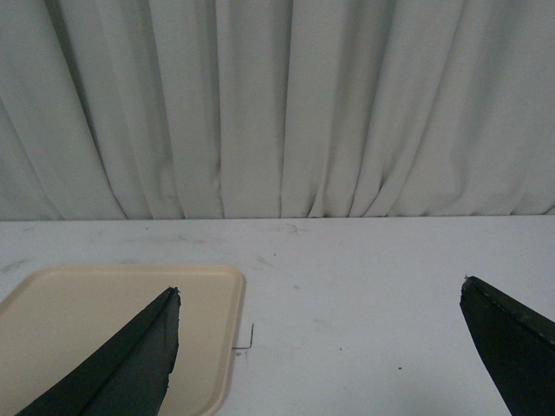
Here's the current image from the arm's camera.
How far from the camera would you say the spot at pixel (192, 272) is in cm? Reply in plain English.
Maybe 50.8 centimetres.
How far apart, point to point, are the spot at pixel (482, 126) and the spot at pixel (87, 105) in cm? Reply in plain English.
Estimated: 60.1 centimetres.
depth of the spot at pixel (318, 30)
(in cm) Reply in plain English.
Its depth is about 42.2 centimetres.
